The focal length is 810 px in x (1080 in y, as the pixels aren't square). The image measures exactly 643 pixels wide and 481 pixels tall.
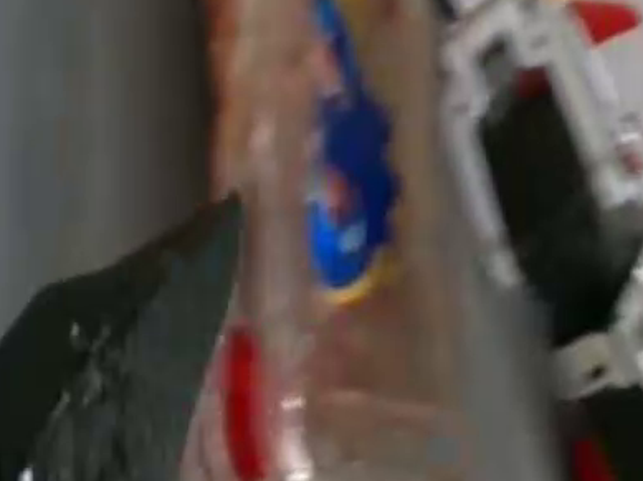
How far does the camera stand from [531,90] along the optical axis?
19.4 centimetres

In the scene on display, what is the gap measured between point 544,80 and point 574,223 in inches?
1.09

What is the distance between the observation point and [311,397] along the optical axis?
16.3cm

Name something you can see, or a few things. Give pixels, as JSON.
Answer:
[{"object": "clear tray", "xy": [304, 61]}]

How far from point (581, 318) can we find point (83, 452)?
0.464 ft

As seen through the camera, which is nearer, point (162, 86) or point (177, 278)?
point (177, 278)

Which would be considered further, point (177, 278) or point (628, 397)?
point (628, 397)

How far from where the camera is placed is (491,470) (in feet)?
0.995

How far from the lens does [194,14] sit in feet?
0.732

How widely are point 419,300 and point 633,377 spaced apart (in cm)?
5.9

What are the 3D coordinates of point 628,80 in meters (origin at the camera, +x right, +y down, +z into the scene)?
(0.170, -0.067, 0.426)

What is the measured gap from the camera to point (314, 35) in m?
0.195

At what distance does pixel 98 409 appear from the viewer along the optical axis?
0.304 ft

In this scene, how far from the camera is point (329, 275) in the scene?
0.180 meters

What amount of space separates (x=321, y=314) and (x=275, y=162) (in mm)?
26

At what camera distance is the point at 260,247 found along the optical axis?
0.165m

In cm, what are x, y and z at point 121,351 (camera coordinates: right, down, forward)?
(-2.1, 0.9, 9.7)
